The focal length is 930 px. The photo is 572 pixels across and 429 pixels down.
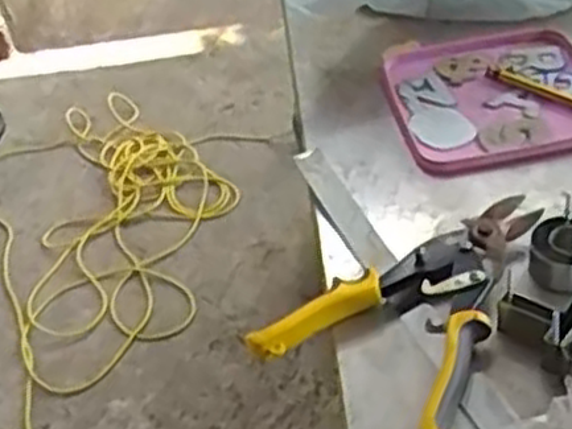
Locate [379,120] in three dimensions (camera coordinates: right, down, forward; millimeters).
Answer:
(85, -85, 840)

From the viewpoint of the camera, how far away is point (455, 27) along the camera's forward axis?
955 mm

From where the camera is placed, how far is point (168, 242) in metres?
1.934

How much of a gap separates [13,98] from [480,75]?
177.7 centimetres

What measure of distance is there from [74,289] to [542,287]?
1357 mm

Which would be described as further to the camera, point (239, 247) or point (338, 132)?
point (239, 247)

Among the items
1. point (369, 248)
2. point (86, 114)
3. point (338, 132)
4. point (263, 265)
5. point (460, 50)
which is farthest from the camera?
point (86, 114)

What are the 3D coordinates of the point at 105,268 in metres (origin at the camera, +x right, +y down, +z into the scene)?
(-0.366, 0.110, 1.900)

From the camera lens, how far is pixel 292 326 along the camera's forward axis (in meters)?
0.636

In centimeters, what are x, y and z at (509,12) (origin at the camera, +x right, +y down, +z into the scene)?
(23.4, -21.2, 96.6)

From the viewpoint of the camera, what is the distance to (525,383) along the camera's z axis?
62.5 centimetres

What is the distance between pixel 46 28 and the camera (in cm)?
265.5

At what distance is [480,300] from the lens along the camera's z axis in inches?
25.36

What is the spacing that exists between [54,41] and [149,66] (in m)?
0.385

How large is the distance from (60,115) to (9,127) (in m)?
0.133

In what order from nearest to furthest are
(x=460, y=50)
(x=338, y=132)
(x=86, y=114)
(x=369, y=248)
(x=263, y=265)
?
(x=369, y=248) < (x=338, y=132) < (x=460, y=50) < (x=263, y=265) < (x=86, y=114)

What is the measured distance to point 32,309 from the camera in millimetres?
1831

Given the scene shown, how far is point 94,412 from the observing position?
5.313 feet

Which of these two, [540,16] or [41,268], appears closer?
[540,16]

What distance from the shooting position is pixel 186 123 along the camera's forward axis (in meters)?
2.202

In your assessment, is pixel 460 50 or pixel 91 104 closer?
pixel 460 50

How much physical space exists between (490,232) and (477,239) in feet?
0.036

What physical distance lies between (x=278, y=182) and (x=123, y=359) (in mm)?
521
